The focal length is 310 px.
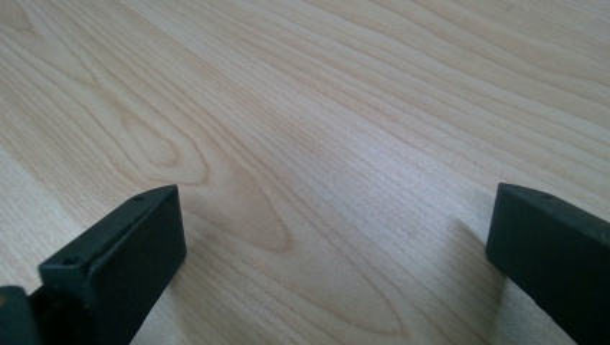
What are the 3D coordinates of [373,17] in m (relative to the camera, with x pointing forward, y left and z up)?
(0.176, -0.039, 0.087)

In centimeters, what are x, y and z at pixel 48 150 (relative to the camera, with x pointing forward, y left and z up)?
(13.8, 11.4, 1.0)

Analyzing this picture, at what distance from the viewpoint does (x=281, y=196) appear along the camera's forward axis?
0.128 m

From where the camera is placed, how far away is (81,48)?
0.543 ft

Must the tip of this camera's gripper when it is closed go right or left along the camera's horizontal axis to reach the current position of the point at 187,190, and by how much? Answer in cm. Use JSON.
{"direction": "left", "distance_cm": 5.7}

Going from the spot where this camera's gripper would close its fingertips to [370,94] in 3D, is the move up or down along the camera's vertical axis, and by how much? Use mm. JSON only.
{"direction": "up", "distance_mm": 44}

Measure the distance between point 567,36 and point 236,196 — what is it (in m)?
0.194

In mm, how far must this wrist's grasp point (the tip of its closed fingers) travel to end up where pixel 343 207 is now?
17

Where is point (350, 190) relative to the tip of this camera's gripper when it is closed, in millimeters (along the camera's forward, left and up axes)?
(17, -10, -1)

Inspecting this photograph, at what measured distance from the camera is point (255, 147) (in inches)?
5.44

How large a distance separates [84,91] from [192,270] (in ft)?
0.354

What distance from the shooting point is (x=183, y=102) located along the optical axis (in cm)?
14.9

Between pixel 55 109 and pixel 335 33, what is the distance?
145 millimetres

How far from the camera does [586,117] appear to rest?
14.5 cm

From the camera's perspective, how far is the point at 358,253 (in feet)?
0.387

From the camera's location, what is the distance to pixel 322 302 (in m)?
0.111

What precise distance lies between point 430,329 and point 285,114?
0.104 meters

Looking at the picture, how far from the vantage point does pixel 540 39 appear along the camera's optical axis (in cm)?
16.8

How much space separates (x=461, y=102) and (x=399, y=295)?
0.312 ft

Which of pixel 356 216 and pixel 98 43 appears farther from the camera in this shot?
pixel 98 43

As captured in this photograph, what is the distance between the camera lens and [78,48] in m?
0.166

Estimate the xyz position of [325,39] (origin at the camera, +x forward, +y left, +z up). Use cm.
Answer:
(16.8, -1.1, 7.1)

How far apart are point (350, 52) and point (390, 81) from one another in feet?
0.089

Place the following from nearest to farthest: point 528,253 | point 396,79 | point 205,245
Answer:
point 528,253, point 205,245, point 396,79

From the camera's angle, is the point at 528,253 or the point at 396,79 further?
the point at 396,79

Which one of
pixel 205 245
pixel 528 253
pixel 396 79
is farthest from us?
pixel 396 79

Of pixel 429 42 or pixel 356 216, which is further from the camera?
pixel 429 42
